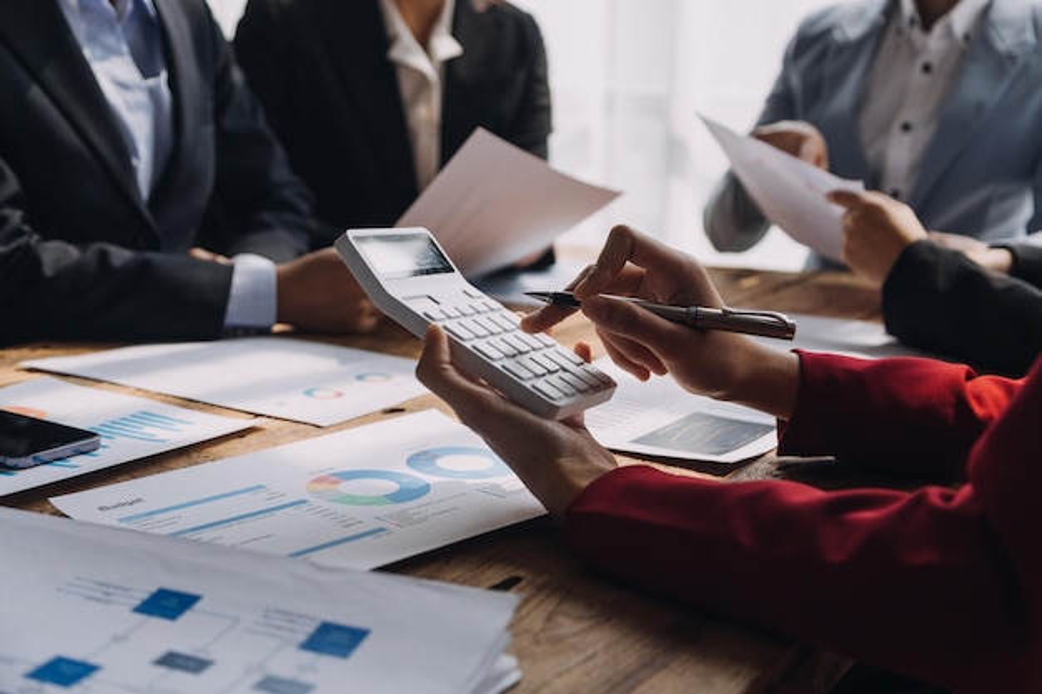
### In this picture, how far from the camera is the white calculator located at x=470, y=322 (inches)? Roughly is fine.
roughly 38 in

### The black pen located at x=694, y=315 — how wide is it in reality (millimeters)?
roughly 10 mm

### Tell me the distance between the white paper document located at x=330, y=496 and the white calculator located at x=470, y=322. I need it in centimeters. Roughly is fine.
roughly 13 cm

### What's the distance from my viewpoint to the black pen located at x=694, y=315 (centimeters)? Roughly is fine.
roughly 99 cm

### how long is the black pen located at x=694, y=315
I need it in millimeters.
roughly 153 mm

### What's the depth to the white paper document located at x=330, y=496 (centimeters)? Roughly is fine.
roughly 91 cm

